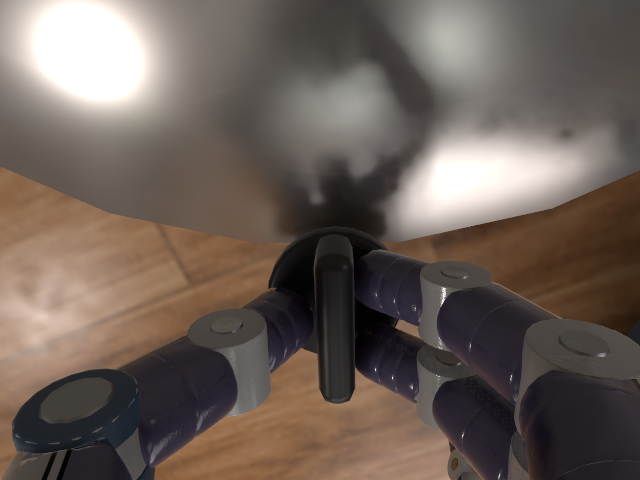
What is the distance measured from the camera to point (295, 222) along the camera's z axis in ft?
0.440

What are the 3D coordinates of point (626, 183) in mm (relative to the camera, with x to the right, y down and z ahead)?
(350, -65, 504)

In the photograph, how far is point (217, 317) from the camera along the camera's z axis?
108 millimetres

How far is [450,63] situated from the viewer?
9.8cm

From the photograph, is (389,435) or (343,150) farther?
(389,435)

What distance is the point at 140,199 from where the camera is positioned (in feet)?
0.439

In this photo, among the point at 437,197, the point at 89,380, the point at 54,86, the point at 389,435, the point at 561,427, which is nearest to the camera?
the point at 561,427

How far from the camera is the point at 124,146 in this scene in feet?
0.384

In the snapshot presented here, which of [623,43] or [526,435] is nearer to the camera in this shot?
[526,435]

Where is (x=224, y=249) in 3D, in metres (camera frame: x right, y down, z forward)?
(-0.119, 0.012, 0.551)

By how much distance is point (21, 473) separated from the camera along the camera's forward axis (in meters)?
0.064

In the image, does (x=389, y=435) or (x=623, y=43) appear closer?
(x=623, y=43)

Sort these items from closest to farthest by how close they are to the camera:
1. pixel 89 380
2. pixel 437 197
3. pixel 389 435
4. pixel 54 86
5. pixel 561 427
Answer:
pixel 561 427
pixel 89 380
pixel 54 86
pixel 437 197
pixel 389 435

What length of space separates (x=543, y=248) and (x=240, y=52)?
52.5 cm

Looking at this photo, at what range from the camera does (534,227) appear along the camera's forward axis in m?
0.526

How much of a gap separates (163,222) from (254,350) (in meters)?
0.063

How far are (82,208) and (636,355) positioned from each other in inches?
23.04

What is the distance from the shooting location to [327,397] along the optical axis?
0.119 m

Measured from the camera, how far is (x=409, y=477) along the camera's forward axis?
659 millimetres

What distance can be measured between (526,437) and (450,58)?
0.250 ft

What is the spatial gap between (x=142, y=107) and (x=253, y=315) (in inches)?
2.24

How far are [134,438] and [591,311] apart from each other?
0.612 metres

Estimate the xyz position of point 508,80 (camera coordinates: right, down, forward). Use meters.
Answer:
(0.042, -0.036, 0.099)
